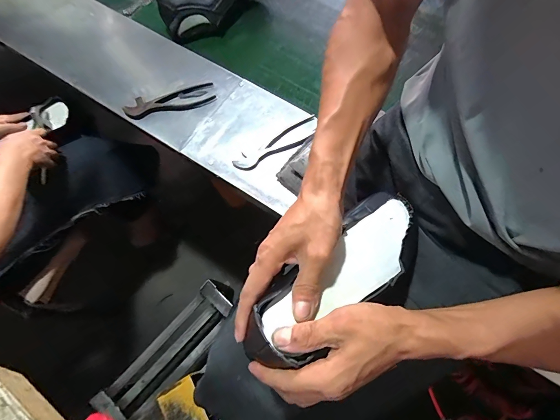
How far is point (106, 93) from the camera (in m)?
0.781

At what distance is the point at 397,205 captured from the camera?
1.393ft

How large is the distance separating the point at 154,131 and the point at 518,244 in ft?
2.254

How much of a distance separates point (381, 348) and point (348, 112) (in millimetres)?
235

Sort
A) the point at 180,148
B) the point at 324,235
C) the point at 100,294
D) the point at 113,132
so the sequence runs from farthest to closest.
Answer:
the point at 100,294 > the point at 113,132 > the point at 180,148 > the point at 324,235

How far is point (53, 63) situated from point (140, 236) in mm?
677

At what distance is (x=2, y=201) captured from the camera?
2.240 ft

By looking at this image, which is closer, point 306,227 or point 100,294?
point 306,227

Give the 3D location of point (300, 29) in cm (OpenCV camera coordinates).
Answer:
(5.6, -46.1, 82.5)

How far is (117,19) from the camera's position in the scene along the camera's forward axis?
88.2 cm

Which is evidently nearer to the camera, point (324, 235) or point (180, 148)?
point (324, 235)

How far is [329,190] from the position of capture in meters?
0.321

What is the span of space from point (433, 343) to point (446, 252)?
0.162m

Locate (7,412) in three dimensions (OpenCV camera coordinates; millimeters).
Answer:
(-391, 294, 514)

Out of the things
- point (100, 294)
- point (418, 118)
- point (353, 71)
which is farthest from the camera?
point (100, 294)

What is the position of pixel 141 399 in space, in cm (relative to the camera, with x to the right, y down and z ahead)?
(-39.2, 54.5, 98.0)

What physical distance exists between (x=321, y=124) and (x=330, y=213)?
97 millimetres

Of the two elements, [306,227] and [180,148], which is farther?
[180,148]

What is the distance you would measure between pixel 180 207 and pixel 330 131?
116.3cm

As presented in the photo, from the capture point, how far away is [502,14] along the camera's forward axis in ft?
0.746

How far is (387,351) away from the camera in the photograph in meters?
0.273

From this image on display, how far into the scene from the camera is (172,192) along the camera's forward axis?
1.342m

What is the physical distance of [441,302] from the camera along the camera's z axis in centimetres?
38.8
